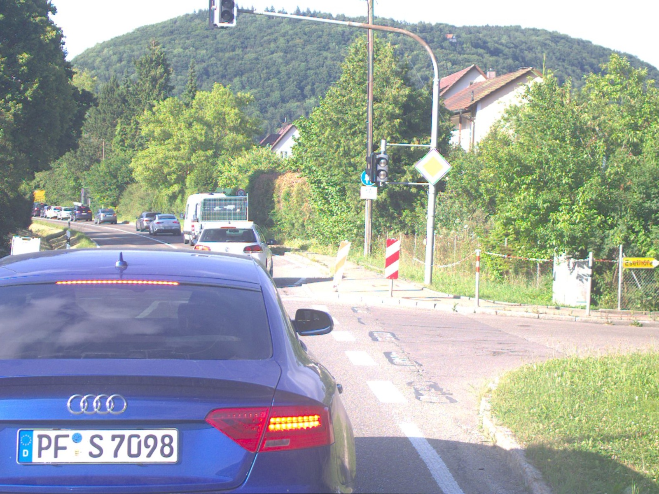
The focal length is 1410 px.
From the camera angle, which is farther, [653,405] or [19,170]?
[19,170]

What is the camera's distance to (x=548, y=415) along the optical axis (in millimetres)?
10343

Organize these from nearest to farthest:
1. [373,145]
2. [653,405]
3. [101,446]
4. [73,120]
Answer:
1. [101,446]
2. [653,405]
3. [373,145]
4. [73,120]

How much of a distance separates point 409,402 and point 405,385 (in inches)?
50.8

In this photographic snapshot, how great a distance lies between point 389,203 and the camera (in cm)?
5359

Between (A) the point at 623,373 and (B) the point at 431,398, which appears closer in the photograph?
(B) the point at 431,398

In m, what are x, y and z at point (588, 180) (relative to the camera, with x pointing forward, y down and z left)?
(27.80, -1.31, -5.08)

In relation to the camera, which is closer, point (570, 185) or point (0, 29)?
point (570, 185)

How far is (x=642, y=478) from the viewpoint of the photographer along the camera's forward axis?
27.2 ft

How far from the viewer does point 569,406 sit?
34.9ft

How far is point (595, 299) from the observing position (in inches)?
1098

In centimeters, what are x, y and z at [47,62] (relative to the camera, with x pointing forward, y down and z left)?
(7061, -922, 1414)

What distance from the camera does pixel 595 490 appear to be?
787 centimetres

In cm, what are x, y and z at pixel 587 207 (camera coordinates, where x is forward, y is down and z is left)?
(2780, -77, -505)

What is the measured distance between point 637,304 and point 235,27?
10.5m

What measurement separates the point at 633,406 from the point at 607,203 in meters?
17.0

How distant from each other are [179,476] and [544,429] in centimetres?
529

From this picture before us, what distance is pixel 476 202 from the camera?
4699cm

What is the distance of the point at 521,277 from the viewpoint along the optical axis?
114ft

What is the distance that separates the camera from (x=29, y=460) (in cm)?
463

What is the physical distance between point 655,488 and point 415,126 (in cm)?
4571

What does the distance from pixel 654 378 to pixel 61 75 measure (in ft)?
199

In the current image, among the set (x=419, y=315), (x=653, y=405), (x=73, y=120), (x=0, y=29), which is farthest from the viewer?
(x=73, y=120)
